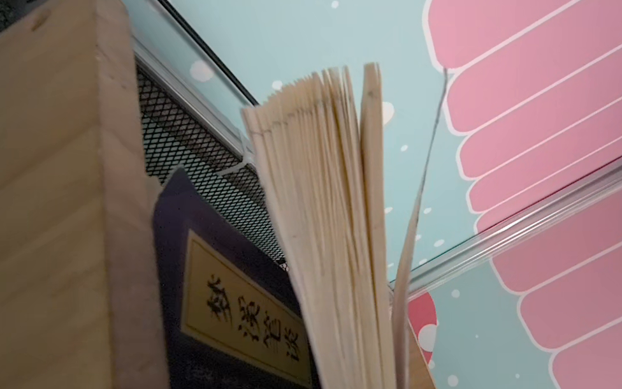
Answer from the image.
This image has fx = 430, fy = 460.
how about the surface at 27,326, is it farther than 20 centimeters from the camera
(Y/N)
N

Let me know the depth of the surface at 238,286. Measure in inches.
I'd say 6.0 inches.

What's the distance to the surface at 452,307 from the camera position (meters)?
The surface at 452,307 sits about 0.746 meters away.

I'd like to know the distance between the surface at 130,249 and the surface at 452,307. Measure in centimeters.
About 73.5 centimeters apart.

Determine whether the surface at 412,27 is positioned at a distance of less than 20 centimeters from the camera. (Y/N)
N

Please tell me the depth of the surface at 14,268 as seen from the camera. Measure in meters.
It's roughly 0.106 meters from the lens.

